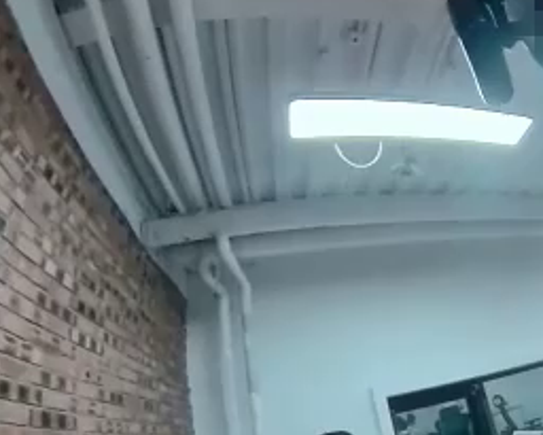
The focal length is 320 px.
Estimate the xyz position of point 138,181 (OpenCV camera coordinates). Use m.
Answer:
(-0.786, -0.232, 2.029)

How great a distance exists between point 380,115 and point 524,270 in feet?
7.977

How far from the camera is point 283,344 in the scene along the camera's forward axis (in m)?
2.227

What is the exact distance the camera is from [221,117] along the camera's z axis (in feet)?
6.799

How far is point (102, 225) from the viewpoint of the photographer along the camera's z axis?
1546mm

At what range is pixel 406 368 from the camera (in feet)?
6.689

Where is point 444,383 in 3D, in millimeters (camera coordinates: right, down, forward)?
(1272, 1224, 1935)

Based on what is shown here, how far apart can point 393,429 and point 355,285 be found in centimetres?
118.2

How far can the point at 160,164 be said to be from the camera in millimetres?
1768

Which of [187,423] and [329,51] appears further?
[187,423]

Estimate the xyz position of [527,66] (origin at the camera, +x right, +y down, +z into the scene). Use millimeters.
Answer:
(1444, -1065, 1592)

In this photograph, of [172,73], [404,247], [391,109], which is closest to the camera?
[391,109]

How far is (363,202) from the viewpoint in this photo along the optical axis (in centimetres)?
216.6

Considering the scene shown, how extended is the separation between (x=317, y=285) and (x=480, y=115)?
1.690 m

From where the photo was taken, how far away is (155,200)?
7.290 ft

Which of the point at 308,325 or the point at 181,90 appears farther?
the point at 308,325

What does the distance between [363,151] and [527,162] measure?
142.7cm

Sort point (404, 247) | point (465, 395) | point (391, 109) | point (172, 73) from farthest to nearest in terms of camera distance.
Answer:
point (404, 247) → point (465, 395) → point (172, 73) → point (391, 109)

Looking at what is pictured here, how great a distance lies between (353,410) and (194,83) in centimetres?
212.4

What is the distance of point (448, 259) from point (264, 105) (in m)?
1.982

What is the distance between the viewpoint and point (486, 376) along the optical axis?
1.962 metres

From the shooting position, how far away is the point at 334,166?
2.396 metres

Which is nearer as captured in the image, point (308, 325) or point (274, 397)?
point (274, 397)
